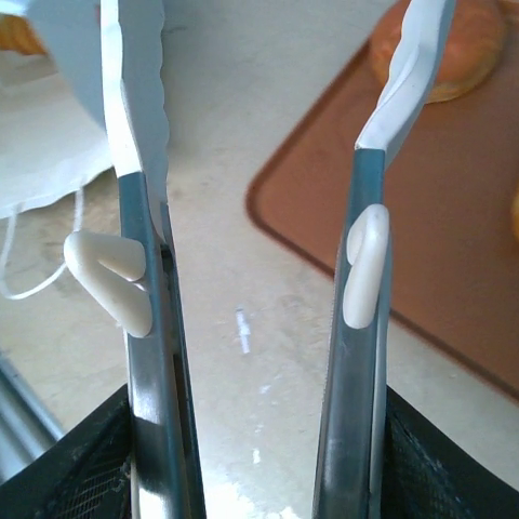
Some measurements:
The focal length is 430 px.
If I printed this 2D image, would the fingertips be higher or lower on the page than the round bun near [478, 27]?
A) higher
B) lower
B
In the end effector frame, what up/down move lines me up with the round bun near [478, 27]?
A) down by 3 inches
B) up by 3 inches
B
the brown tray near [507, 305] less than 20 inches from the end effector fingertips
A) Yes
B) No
A
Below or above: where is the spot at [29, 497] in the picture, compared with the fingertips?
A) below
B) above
A
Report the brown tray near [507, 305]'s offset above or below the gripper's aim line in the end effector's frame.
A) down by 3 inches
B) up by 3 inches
A
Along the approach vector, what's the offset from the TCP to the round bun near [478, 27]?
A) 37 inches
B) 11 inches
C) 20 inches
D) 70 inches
B
